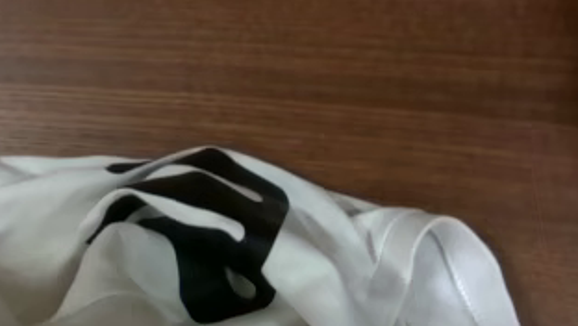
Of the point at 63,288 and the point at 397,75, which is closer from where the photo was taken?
the point at 63,288

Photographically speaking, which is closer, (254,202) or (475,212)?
(254,202)

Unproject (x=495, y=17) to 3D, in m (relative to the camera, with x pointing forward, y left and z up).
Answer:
(0.272, -0.082, 0.058)

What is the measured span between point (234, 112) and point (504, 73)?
110 mm

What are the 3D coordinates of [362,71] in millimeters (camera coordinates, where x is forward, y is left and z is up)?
(268, -29, 38)

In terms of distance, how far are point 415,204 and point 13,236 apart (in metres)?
0.172

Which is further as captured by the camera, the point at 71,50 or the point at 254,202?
the point at 71,50

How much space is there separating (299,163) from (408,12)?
3.08 inches

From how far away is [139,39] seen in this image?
0.272 metres

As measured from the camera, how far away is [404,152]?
0.262 meters

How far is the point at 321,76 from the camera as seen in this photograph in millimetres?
268

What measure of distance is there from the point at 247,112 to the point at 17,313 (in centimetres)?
13.3

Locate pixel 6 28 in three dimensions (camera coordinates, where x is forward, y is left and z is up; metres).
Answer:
(0.273, 0.134, 0.065)

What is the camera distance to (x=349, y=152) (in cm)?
26.2

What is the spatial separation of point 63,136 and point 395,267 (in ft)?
0.502

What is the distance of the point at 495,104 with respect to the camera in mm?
266

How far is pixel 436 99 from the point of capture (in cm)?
26.6

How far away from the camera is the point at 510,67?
0.268 m

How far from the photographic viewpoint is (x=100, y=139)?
0.263 meters

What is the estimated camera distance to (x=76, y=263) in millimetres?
244

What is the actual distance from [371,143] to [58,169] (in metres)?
0.136
